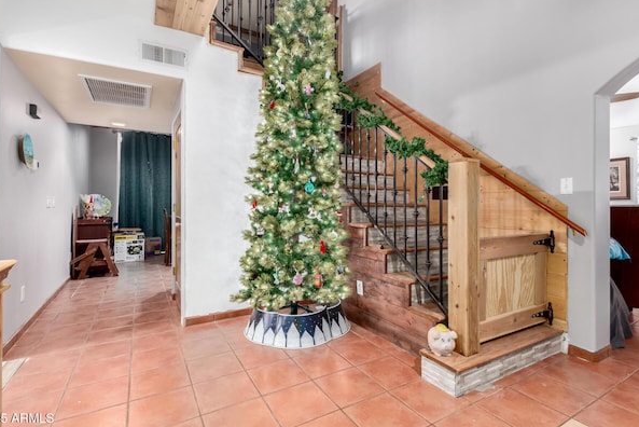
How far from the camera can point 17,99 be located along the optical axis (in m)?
2.73

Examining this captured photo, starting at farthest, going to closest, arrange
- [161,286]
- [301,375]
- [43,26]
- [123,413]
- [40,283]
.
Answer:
[161,286]
[40,283]
[43,26]
[301,375]
[123,413]

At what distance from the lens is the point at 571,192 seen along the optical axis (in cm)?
231

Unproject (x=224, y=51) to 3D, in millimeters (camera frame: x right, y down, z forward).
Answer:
(-901, -1542, 3159)

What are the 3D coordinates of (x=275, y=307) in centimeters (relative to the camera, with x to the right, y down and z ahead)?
(-34, 72, 258)

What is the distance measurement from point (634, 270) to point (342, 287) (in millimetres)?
2456

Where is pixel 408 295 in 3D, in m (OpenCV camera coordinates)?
(0.63, 0.58, 2.37)

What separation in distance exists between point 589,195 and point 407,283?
1337 millimetres

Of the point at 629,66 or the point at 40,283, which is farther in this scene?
the point at 40,283

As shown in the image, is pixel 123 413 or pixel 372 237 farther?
pixel 372 237

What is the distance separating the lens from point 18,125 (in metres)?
2.77

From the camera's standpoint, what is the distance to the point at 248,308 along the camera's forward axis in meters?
3.32

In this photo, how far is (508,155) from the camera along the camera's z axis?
2.70 meters

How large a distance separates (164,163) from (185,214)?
5337 mm

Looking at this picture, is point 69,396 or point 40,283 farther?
point 40,283

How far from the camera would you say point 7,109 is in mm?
2519

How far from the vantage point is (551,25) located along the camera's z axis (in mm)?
2406

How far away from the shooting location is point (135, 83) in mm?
3073

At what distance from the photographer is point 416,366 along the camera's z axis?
2.17 m

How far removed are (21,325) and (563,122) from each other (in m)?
4.51

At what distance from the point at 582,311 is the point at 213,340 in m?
2.69

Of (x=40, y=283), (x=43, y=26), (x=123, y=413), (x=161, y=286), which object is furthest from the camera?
(x=161, y=286)

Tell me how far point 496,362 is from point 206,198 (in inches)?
102
